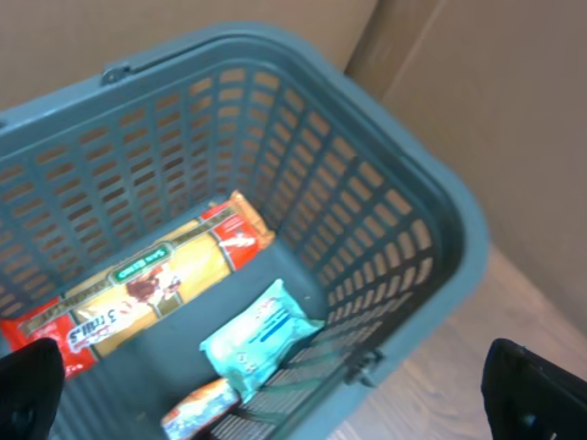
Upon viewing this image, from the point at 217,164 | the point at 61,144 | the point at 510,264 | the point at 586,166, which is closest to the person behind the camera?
the point at 61,144

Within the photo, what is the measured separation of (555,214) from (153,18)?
0.591 meters

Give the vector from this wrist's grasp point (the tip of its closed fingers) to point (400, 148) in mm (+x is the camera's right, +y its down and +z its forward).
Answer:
(95, -93, 239)

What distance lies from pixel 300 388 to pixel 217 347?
171mm

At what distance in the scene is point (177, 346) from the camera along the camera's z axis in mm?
455

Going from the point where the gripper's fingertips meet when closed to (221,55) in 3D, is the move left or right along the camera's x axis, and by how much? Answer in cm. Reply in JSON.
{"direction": "left", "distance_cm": 5.7}

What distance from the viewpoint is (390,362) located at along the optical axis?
0.805 feet

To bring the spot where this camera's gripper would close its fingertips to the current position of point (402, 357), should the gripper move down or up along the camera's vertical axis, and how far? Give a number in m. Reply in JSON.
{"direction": "down", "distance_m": 0.051}

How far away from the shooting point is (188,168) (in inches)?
17.93

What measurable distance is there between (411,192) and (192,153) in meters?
0.238

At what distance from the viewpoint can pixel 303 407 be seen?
0.239m

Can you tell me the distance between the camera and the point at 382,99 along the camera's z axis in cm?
76.7

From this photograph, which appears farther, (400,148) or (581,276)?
(581,276)

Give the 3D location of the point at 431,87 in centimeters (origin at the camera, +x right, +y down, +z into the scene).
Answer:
(22.6, -22.0, 67.2)

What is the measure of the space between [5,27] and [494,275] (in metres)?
0.687

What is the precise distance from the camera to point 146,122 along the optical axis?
1.149 feet

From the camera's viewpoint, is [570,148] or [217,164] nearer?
[217,164]

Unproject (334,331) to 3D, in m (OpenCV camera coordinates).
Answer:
(0.042, 0.118, 0.422)

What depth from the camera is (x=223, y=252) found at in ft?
1.616

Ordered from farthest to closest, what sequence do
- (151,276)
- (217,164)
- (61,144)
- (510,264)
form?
(510,264) → (217,164) → (151,276) → (61,144)

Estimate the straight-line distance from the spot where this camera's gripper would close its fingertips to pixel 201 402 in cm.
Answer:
33.7

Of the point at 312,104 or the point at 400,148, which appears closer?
the point at 400,148

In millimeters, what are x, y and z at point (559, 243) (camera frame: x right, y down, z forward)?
(393, 35, 613)

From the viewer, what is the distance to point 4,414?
0.232 ft

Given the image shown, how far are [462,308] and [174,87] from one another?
1.655ft

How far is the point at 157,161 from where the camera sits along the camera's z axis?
40.7 cm

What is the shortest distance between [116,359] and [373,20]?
0.669 m
